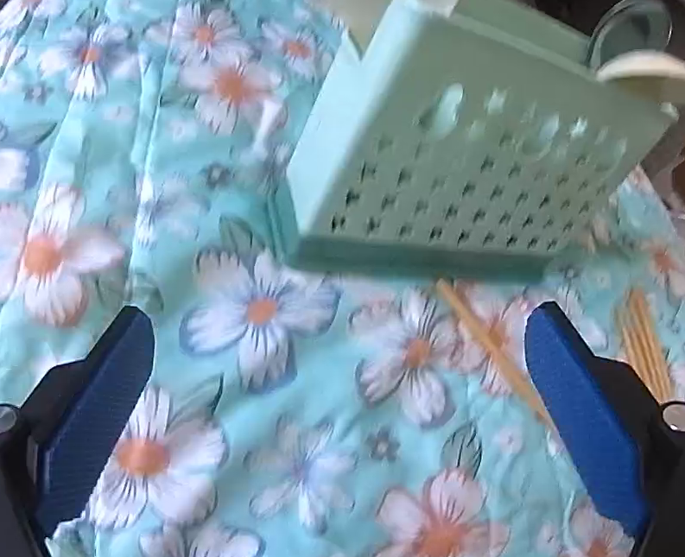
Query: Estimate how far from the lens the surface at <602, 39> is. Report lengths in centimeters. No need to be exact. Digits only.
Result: 24
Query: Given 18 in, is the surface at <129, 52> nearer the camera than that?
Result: yes
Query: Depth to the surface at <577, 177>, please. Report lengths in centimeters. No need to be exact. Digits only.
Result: 26
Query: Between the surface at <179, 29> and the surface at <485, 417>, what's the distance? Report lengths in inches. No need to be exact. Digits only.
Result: 11
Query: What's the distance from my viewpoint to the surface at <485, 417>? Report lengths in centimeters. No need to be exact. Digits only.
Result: 26
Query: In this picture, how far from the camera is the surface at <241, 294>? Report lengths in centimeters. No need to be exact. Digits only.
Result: 24
